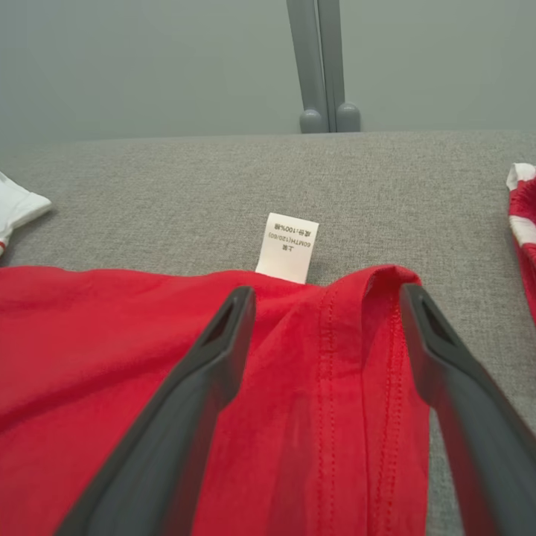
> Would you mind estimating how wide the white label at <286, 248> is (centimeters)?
Just about 2.4 centimeters.
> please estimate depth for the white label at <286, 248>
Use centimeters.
About 17.5 centimeters.
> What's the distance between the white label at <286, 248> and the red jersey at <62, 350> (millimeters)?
Just about 114 millimeters.
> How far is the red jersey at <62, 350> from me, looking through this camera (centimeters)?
Maybe 16.6 centimeters.
